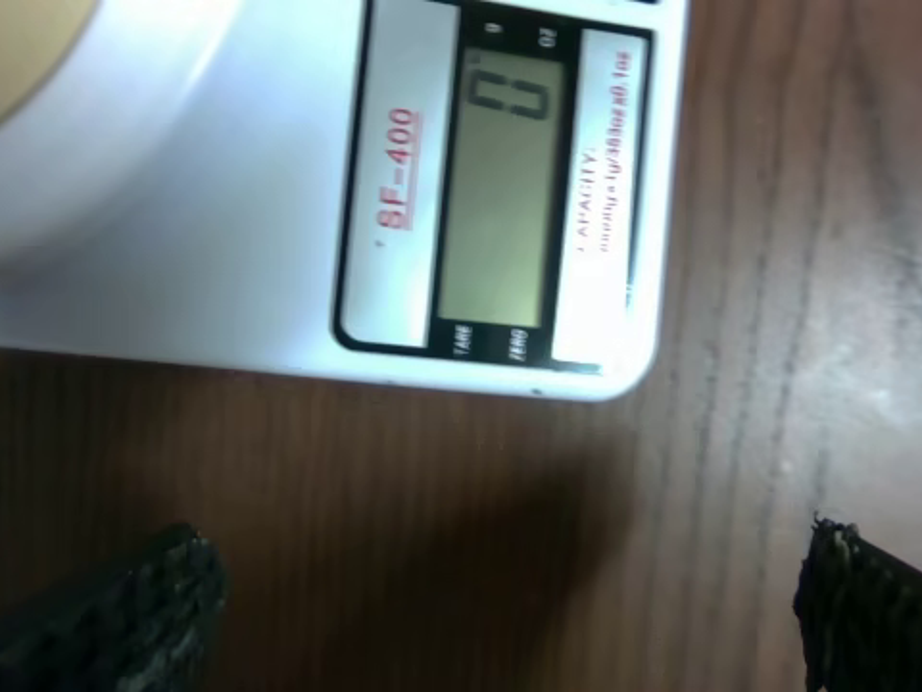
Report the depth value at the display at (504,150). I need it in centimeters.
I'd estimate 12.0 centimeters.

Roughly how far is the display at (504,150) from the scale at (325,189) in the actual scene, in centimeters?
Somewhere around 3.4 centimeters.

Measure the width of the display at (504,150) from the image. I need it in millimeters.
I'd say 20 millimeters.

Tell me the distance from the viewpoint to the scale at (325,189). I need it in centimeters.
The depth is 11.5 centimeters.

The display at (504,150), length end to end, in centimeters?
5.1 centimeters, roughly.

